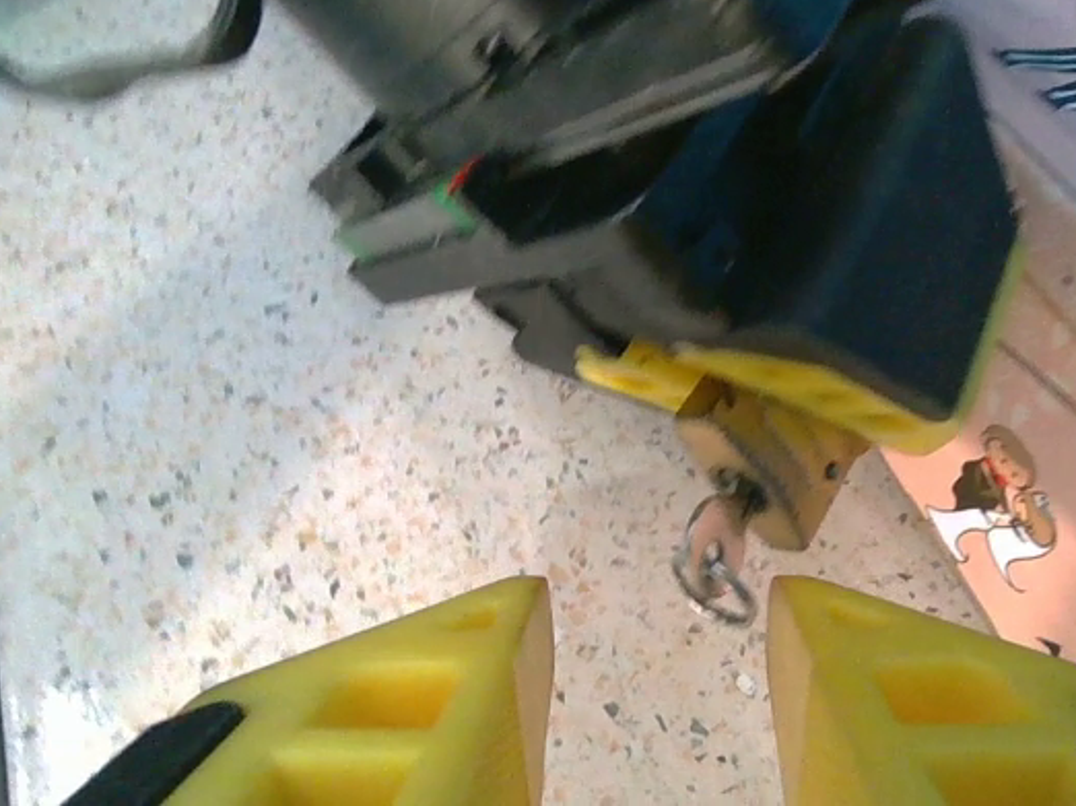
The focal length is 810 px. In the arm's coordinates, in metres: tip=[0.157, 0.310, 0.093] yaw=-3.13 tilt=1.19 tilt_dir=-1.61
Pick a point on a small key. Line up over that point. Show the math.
Small key: pixel (712, 539)
Spot straight below the gripper: (603, 783)
Offset right in the picture ≈ 0.010 m
Offset up in the picture ≈ 0.020 m
Picture right, in the arm's axes = (cos(yaw), sin(yaw)) = (cos(-3.13), sin(-3.13)) = (-1.000, -0.012)
Picture up, in the arm's axes = (-sin(yaw), cos(yaw)) = (0.012, -1.000)
Move = offset right × picture right + offset up × picture up = 0.010 × (-1.000, -0.012) + 0.020 × (0.012, -1.000) = (-0.010, -0.020) m
Goal = tip + move = (0.157, 0.310) + (-0.010, -0.020) = (0.147, 0.290) m
Length of the move = √((-0.010)² + (-0.020)²) = 0.022 m
Lined up before moving (within 0.02 m)? 0.022 ≥ 0.02, so no
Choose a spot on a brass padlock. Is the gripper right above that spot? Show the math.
Brass padlock: pixel (780, 446)
Spot straight below the gripper: (603, 783)
Offset right in the picture ≈ 0.019 m
Offset up in the picture ≈ 0.029 m
Picture right, in the arm's axes = (cos(yaw), sin(yaw)) = (cos(-3.13), sin(-3.13)) = (-1.000, -0.012)
Picture up, in the arm's axes = (-sin(yaw), cos(yaw)) = (0.012, -1.000)
Move = offset right × picture right + offset up × picture up = 0.019 × (-1.000, -0.012) + 0.029 × (0.012, -1.000) = (-0.019, -0.029) m
Goal = tip + move = (0.157, 0.310) + (-0.019, -0.029) = (0.138, 0.281) m
Length of the move = √((-0.019)² + (-0.029)²) = 0.035 m
Lined up (within 0.02 m)? 0.035 ≥ 0.02, so no
